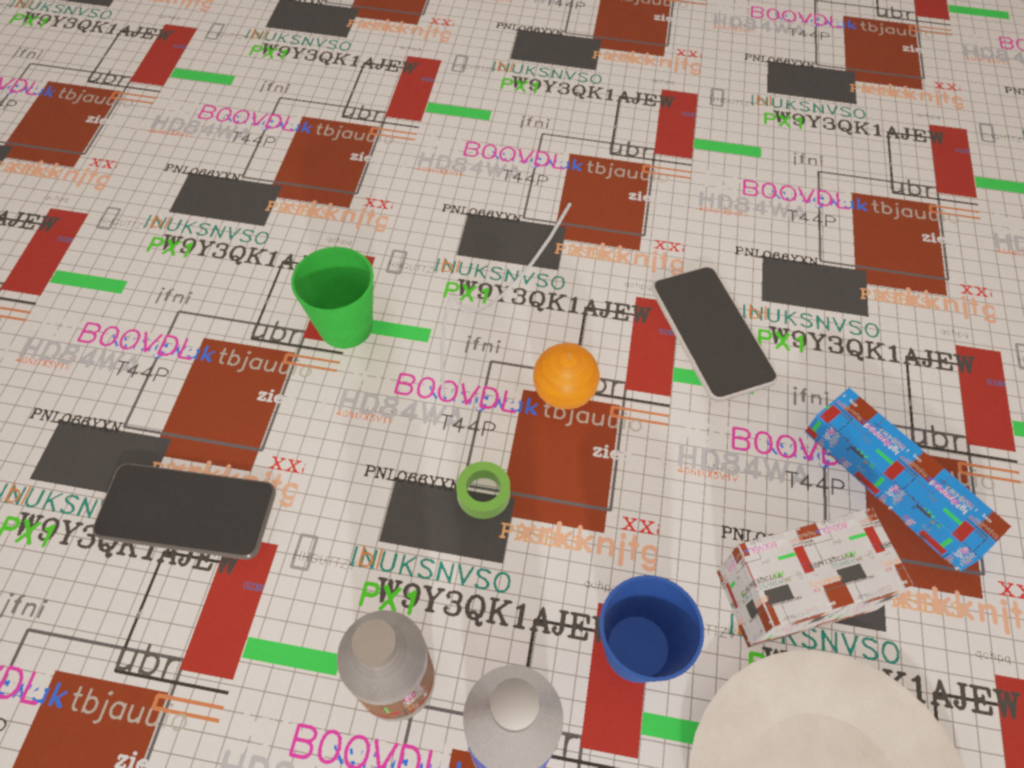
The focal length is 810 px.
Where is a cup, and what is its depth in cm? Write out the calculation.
Position in the image: (650, 629)
Edges: (645, 575), (658, 681)
Size in pixels = √((658 - 645)² + (681 - 575)²) = 107 px
Real size ≈ 9.3 cm
Depth = focal length · real size / size in pixels = 810 · 9.3 / 107 = 70.4 cm
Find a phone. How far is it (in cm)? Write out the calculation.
Position in the image: (185, 511)
Edges: (104, 499), (267, 522)
Size in pixels = √((267 - 104)² + (522 - 499)²) = 165 px
Real size ≈ 15.4 cm
Depth = focal length · real size / size in pixels = 810 · 15.4 / 165 = 75.6 cm
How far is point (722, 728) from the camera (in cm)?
64.8
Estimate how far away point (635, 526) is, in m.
0.748
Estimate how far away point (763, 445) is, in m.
0.792
